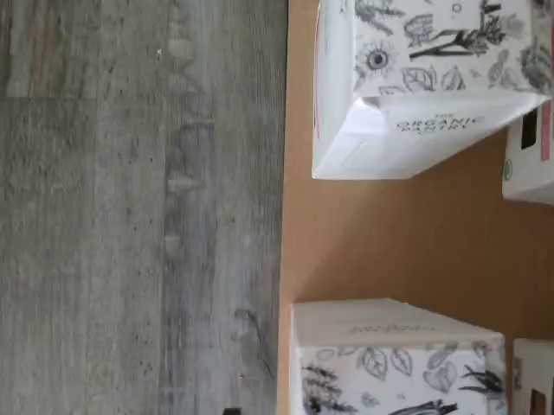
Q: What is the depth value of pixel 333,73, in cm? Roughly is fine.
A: 22cm.
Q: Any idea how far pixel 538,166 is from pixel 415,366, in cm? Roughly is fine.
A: 19cm.
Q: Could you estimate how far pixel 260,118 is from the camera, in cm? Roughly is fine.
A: 42cm.
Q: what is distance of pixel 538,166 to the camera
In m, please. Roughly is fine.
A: 0.30m.
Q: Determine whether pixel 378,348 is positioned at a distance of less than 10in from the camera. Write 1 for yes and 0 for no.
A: 1
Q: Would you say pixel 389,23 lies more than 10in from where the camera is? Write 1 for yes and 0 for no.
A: 0
